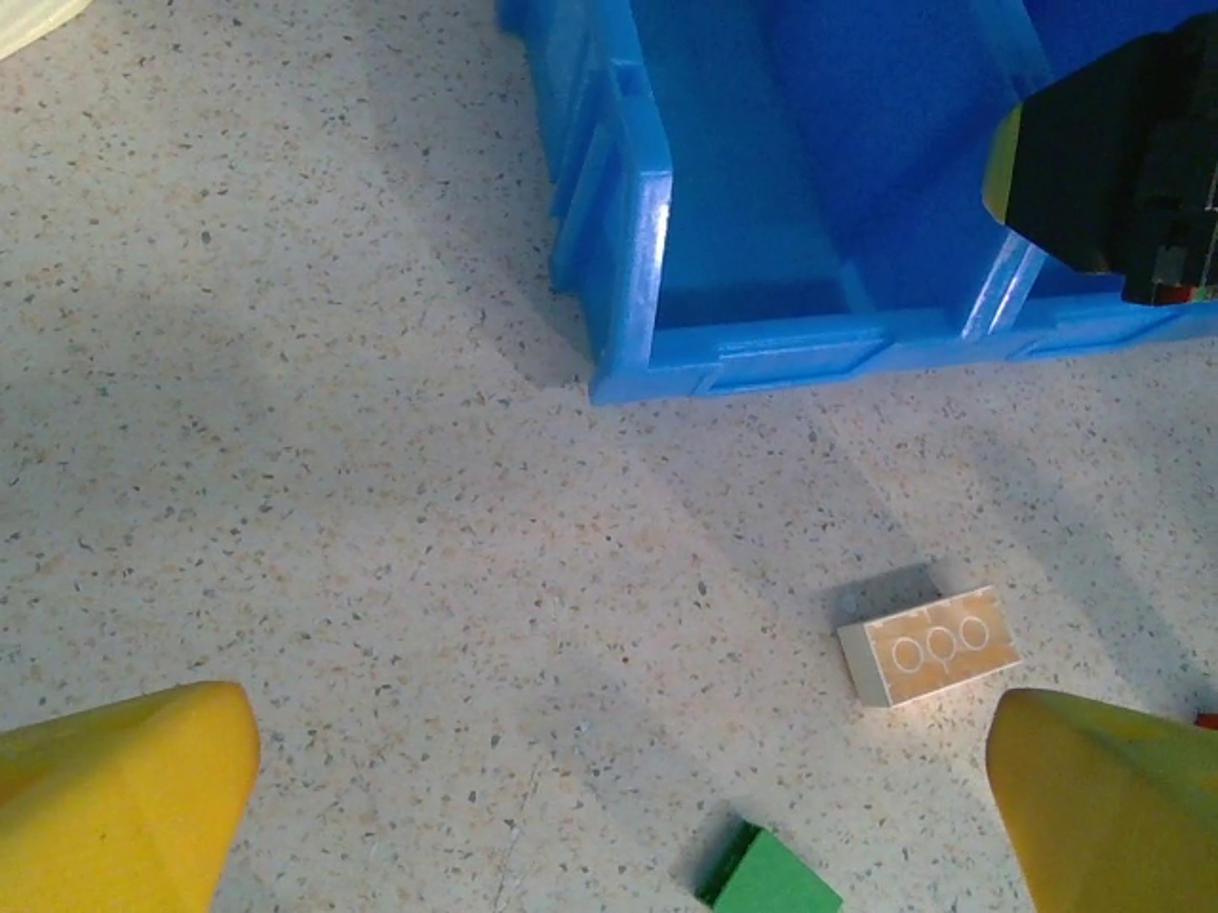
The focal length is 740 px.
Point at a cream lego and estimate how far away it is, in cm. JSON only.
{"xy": [929, 643], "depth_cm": 28.2}
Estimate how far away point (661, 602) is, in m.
0.28
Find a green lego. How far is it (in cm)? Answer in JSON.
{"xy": [773, 881], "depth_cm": 24.8}
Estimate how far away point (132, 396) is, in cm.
25.8
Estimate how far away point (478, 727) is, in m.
0.25
